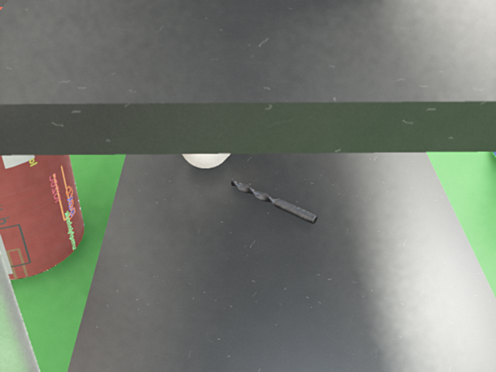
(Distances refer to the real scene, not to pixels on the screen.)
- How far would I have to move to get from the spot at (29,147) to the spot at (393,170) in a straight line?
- approx. 10.4 inches
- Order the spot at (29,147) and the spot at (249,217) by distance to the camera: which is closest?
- the spot at (29,147)
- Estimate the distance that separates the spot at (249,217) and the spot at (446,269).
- approx. 4.1 inches
